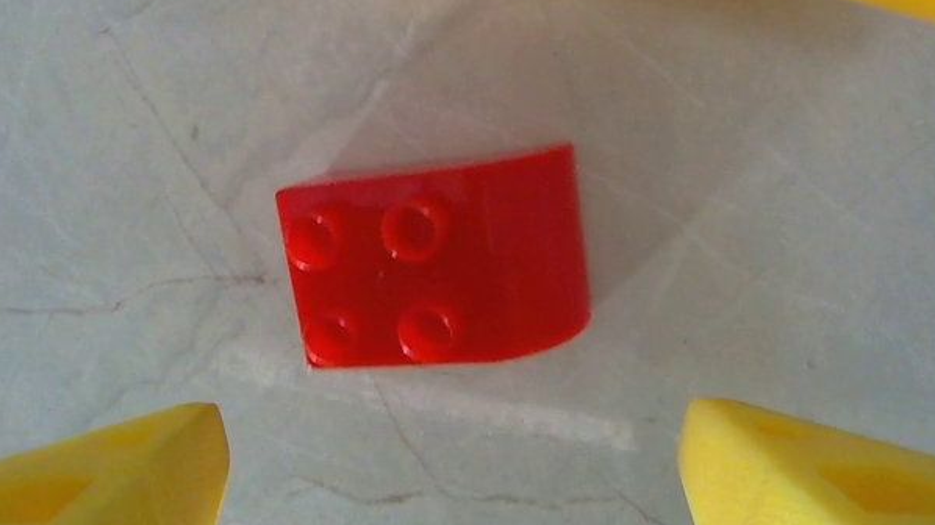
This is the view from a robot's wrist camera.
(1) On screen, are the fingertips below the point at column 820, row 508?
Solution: No.
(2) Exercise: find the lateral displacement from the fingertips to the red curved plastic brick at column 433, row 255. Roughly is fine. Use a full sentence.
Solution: The left/right displacement of the red curved plastic brick at column 433, row 255 relative to the tool tip is 3mm to the left.
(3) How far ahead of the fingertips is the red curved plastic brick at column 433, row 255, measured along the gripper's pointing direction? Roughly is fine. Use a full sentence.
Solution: Measured along the approach axis, the fingertips are short of the red curved plastic brick at column 433, row 255 by 12mm.
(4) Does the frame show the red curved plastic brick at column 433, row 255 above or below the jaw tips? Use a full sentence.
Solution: The red curved plastic brick at column 433, row 255 appears above the jaw tips in the frame.
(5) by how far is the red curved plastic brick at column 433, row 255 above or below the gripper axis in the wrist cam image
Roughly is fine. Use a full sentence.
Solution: Measured in the wrist cam image, the red curved plastic brick at column 433, row 255's vertical distance from the end effector's aim line is 24mm up.
